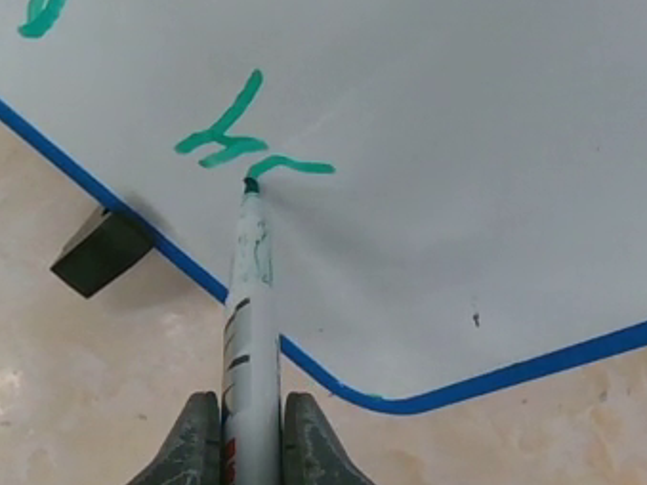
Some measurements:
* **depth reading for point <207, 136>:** 18.0 centimetres
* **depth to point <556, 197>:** 15.8 centimetres
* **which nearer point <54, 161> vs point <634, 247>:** Point <634, 247>
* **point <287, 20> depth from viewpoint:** 15.0 centimetres
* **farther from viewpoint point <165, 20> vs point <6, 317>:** Point <6, 317>
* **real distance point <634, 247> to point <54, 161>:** 13.7 centimetres
